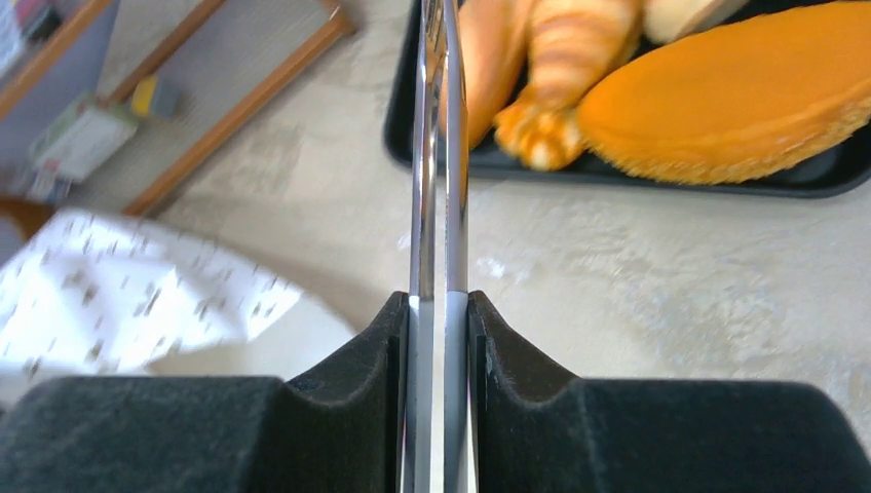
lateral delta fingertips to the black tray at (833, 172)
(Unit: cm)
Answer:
right: 24.5 cm
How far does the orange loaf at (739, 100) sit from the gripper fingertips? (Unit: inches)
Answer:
8.7 in
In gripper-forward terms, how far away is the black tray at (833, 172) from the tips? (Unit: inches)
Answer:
5.1 in
